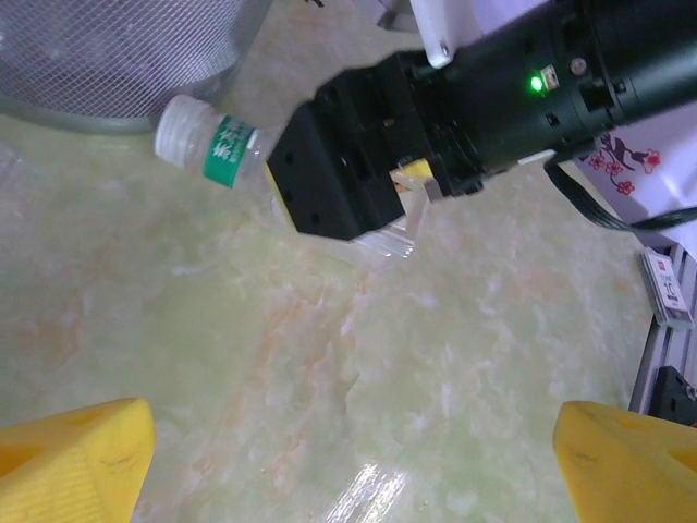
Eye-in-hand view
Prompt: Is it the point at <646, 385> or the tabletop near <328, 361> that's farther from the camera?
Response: point at <646, 385>

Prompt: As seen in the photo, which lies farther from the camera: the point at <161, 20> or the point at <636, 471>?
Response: point at <161, 20>

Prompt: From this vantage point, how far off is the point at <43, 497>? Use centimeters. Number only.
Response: 6.3

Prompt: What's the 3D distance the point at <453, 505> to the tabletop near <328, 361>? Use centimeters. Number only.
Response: 12.3

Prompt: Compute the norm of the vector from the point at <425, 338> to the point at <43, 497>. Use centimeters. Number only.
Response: 26.9

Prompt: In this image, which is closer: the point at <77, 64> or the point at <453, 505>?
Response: point at <77, 64>

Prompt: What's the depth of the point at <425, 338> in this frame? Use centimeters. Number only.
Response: 31.2

